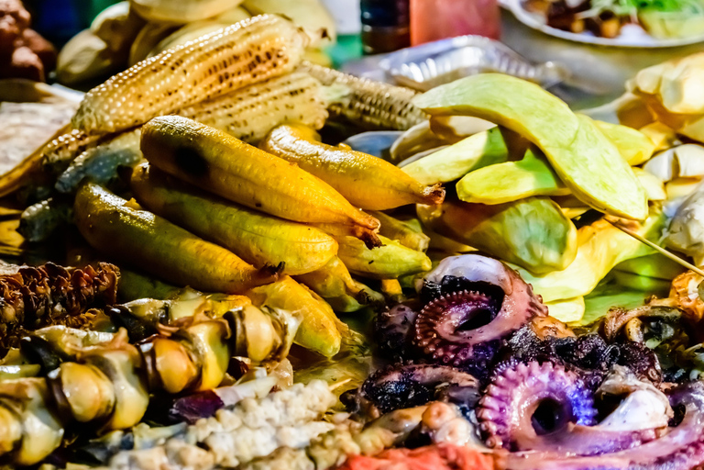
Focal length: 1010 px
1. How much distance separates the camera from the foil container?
0.945 m
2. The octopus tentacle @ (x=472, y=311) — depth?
0.524 m
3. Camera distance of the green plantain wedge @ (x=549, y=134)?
0.581 m
